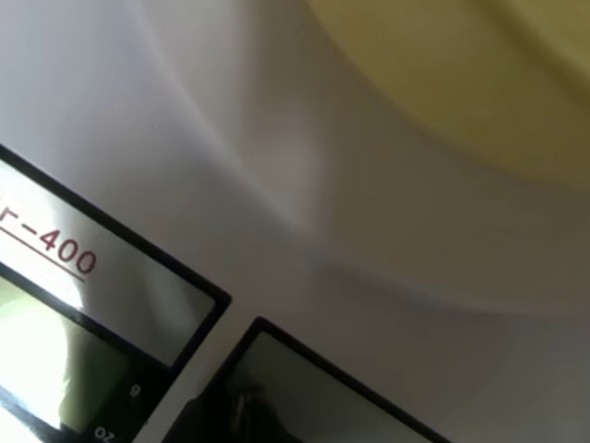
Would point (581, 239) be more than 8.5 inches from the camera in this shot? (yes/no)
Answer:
No
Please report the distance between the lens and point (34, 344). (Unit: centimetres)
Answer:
8.5 centimetres.
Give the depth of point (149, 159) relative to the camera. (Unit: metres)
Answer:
Approximately 0.086 metres.
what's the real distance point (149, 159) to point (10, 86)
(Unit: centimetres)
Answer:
Somewhere around 2.5 centimetres.
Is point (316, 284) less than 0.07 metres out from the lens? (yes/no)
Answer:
No
